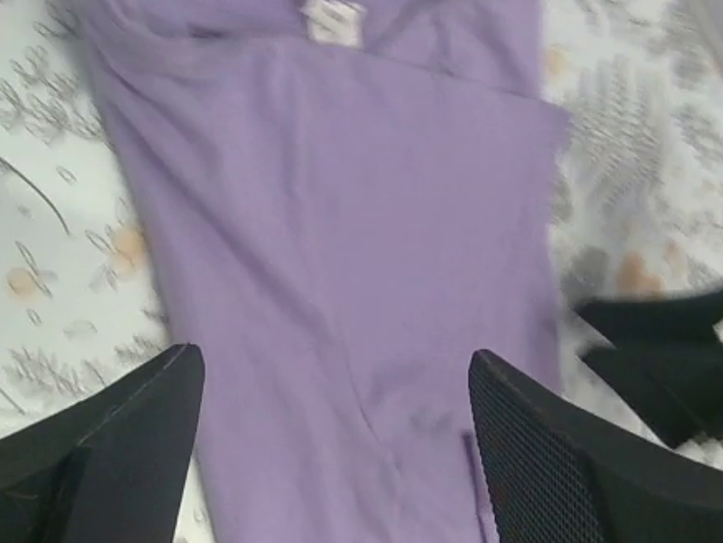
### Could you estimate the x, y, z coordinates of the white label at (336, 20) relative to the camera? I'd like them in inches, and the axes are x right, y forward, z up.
(0.0, 11.4, 4.6)

